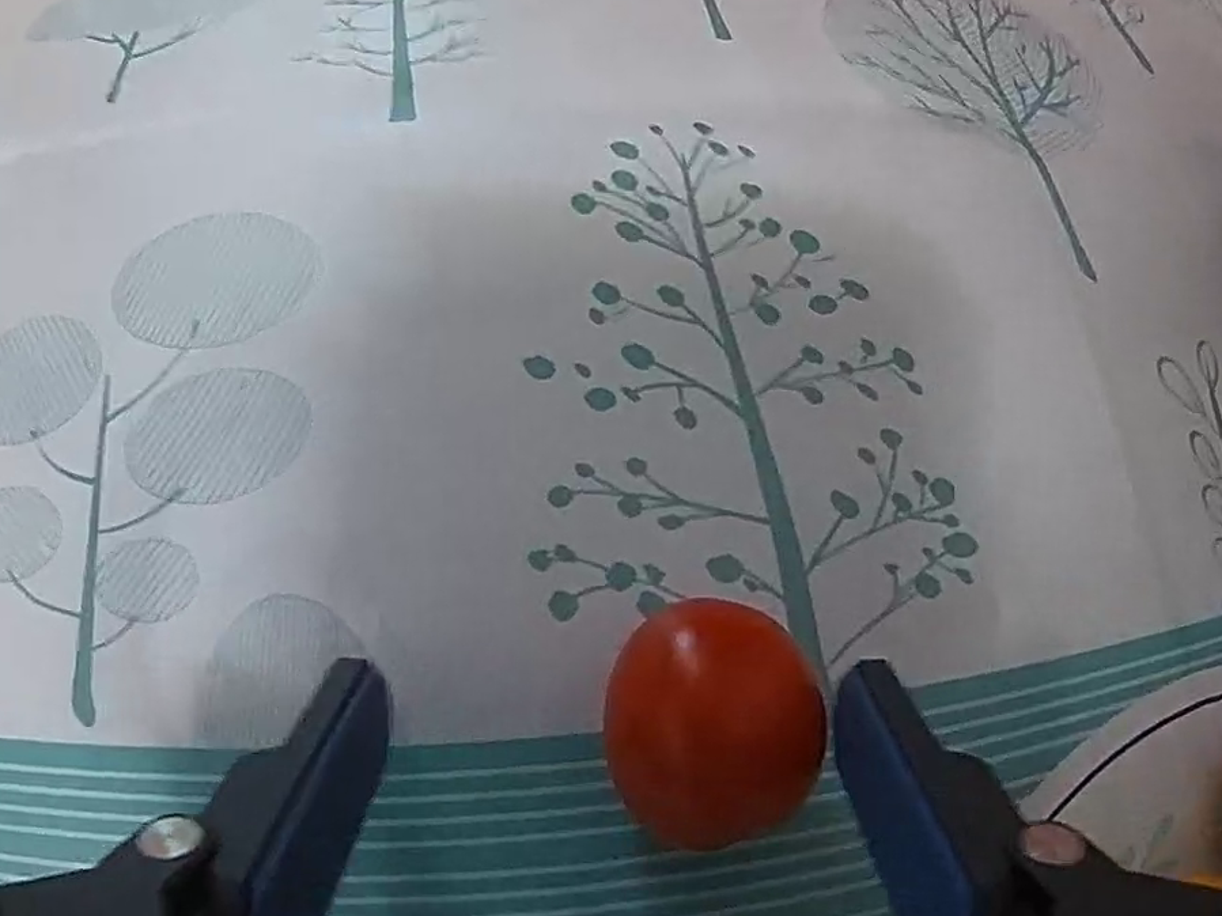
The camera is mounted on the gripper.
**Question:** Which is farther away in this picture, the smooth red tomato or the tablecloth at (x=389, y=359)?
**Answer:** the tablecloth

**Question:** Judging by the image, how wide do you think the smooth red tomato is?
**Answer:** around 3.2 cm

